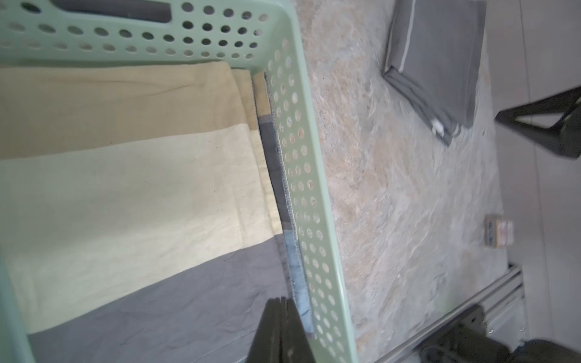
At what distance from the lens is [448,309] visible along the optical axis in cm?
38.0

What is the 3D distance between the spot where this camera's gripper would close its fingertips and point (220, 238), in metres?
0.12

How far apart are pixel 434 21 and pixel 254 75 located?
1.182 feet

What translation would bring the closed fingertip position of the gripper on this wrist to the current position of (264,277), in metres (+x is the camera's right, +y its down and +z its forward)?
(-0.023, 0.042, 0.119)

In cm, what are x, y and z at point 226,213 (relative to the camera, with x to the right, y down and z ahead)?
(-5.9, 2.7, 20.3)

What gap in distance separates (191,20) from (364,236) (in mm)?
296

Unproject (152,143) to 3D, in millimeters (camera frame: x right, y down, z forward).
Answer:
(-117, -34, 179)

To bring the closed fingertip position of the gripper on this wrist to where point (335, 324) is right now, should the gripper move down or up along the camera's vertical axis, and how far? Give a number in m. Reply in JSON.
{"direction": "down", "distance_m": 0.075}

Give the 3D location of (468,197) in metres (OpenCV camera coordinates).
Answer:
(0.379, 0.024, 0.420)

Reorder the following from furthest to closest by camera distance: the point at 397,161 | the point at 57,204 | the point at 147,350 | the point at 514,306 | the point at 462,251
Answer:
1. the point at 514,306
2. the point at 462,251
3. the point at 397,161
4. the point at 147,350
5. the point at 57,204

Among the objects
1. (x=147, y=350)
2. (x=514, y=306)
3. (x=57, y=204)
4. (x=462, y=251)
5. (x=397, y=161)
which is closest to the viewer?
(x=57, y=204)

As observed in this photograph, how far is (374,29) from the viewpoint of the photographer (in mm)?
314

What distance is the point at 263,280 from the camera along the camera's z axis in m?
0.21

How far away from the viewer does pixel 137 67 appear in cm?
16.9

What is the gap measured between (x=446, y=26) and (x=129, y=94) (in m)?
0.52

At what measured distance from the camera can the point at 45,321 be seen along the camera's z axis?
148 mm

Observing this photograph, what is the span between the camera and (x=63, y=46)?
14.3 cm

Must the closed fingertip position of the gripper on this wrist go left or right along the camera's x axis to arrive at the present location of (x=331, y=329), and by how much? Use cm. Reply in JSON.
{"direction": "right", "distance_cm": 4.5}

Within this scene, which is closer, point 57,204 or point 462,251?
point 57,204

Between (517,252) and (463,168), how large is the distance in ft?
0.99

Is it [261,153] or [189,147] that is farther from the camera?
[261,153]

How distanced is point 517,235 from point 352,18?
2.032 feet

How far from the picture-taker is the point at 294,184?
0.21 meters

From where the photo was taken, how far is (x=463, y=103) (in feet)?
1.30

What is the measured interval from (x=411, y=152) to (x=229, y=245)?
1.054 feet

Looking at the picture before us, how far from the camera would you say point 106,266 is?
0.16 m

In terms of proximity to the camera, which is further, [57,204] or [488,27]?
[488,27]
